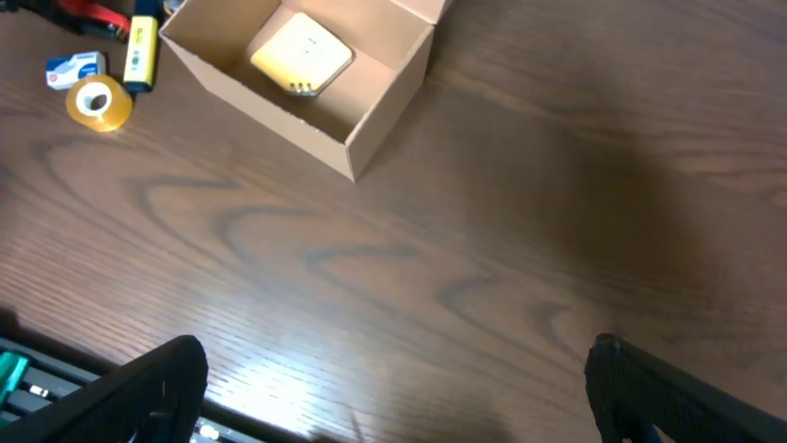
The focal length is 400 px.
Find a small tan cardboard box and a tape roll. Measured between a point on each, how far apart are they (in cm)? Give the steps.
Small tan cardboard box: pixel (337, 124), depth ≈ 42.3 cm
Tape roll: pixel (100, 103), depth ≈ 41.4 cm
Gap across the image ≈ 24.9 cm
Depth gap = 42.3 - 41.4 = 0.9 cm
Total distance = sqrt(gap across the image^2 + depth gap^2) = sqrt(24.9^2 + 0.9^2) = 24.9 cm
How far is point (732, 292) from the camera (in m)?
0.400
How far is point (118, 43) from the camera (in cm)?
43.5
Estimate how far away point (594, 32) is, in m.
0.451
